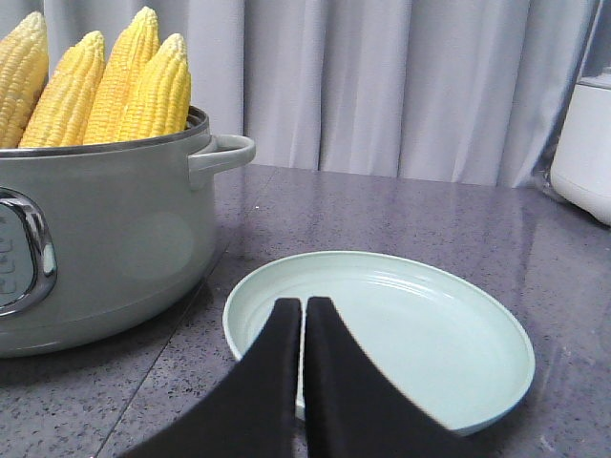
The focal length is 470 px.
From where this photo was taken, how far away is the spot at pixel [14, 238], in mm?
241 millimetres
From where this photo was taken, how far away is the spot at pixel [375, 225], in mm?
558 millimetres
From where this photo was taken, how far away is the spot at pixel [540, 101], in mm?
709 millimetres
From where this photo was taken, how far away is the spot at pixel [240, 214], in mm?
562 millimetres
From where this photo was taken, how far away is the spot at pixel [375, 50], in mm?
711 millimetres
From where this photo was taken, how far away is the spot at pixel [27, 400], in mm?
264 millimetres
